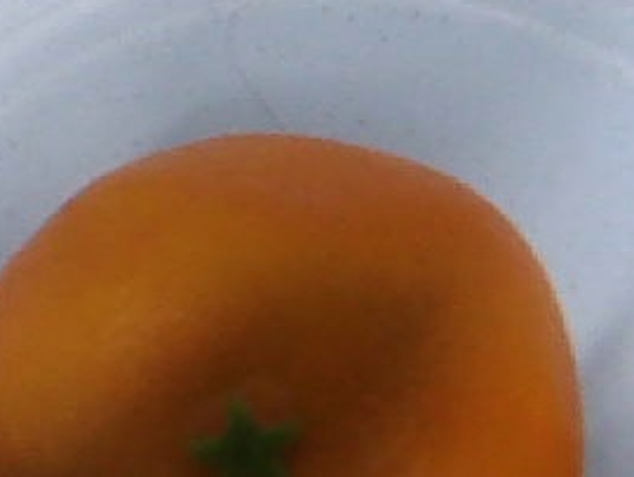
> Between the spot at pixel (407, 22) and the spot at pixel (184, 233), which is nearer the lens?
The spot at pixel (184, 233).
> Okay, the spot at pixel (233, 123) versus the spot at pixel (57, 320): which one's closer to the camera?
The spot at pixel (57, 320).
> Does the spot at pixel (315, 74) or the spot at pixel (235, 311) sit farther from the camera?
The spot at pixel (315, 74).
> What is the distance between the camera and the spot at pixel (235, 266) (cm)?
Approximately 11.4 cm.
> how far is it the spot at pixel (235, 266) to the spot at pixel (233, 123)
Use cm.
Approximately 7.1 cm.
